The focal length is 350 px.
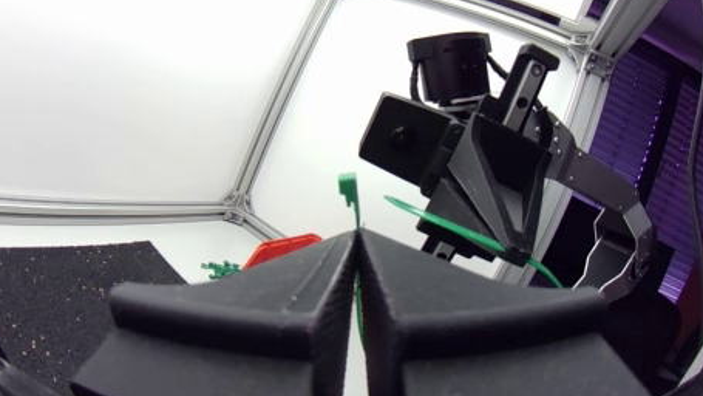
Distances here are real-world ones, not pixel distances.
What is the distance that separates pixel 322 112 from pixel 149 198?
1.627ft

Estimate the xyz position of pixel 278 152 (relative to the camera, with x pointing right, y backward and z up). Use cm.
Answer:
(-20.3, -95.7, 12.4)

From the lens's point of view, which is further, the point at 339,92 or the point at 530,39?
the point at 339,92

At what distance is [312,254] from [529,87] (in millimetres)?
148

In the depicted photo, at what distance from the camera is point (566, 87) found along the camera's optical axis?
0.673 meters

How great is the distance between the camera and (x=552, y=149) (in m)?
0.259

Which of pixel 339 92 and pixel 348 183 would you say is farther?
pixel 339 92

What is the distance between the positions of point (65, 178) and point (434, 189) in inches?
26.49

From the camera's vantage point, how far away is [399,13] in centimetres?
81.8

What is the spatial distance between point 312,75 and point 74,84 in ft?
2.042

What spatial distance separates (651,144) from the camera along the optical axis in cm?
194.4

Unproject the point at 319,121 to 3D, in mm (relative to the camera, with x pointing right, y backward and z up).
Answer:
(-86, -908, 201)

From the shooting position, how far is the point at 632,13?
379 mm

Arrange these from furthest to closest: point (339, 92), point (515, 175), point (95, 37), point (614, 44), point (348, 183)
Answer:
point (339, 92) > point (614, 44) > point (95, 37) > point (515, 175) > point (348, 183)

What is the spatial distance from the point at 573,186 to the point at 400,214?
552 mm

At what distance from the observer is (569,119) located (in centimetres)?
64.2

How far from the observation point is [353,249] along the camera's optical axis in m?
0.093

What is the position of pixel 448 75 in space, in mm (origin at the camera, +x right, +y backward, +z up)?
(74, -244, 91)

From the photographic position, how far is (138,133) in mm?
620

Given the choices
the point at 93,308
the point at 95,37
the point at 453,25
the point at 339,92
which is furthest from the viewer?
the point at 339,92

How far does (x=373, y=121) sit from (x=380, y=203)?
650 millimetres

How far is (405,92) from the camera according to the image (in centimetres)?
82.0
